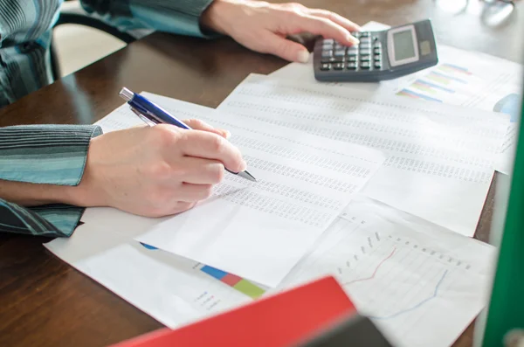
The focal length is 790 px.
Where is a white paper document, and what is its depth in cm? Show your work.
Location: (399, 130)
Endpoints: (239, 86), (488, 180)
Span in pixels = √((488 - 239)² + (180 - 86)²) = 266 px
Physical span ≈ 24.4 cm
Distance = focal length · physical span / span in pixels = 790 · 24.4 / 266 = 72.5 cm
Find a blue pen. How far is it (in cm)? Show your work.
Location: (161, 116)
Endpoints: (120, 90), (255, 181)
Span in pixels = √((255 - 120)² + (181 - 90)²) = 163 px
Physical span ≈ 14.0 cm
Distance = focal length · physical span / span in pixels = 790 · 14.0 / 163 = 67.9 cm
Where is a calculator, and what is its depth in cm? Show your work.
Location: (376, 54)
Endpoints: (313, 66), (435, 44)
Span in pixels = √((435 - 313)² + (66 - 44)²) = 124 px
Physical span ≈ 12.9 cm
Distance = focal length · physical span / span in pixels = 790 · 12.9 / 124 = 82.2 cm
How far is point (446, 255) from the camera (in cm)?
60.4
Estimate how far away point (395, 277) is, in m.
0.590
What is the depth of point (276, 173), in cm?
69.7
